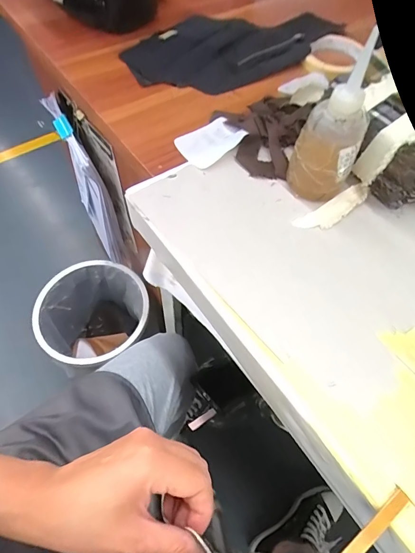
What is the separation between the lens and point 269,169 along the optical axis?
454 mm

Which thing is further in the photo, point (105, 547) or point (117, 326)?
point (117, 326)

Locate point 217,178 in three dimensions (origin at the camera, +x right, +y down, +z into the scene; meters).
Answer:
(0.011, -0.116, 0.435)

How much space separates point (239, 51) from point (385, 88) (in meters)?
0.268

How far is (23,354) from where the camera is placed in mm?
1539

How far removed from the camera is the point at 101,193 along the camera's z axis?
0.646 meters

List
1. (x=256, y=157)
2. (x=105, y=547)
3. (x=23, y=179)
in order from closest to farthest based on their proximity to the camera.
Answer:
(x=105, y=547), (x=256, y=157), (x=23, y=179)

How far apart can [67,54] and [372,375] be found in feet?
2.102

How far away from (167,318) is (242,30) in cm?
54.2

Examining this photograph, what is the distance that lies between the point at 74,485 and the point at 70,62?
0.598 metres

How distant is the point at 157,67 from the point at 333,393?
1.709 feet

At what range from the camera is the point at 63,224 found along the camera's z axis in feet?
4.505

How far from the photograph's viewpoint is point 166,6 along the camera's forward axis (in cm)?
67.5

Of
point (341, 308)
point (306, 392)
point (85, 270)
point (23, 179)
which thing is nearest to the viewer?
point (306, 392)

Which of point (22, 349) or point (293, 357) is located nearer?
point (293, 357)

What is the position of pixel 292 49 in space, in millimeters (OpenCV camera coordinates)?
(136, -363, 587)

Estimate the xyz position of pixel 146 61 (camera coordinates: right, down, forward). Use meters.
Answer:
(-0.093, -0.330, 0.564)

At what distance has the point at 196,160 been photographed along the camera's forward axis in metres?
0.456

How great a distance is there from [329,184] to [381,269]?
10.6 cm

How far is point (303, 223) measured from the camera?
409 mm

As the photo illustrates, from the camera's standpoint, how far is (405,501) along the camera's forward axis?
26.8 cm

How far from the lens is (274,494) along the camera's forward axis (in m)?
1.040

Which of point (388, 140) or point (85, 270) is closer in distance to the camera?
point (388, 140)
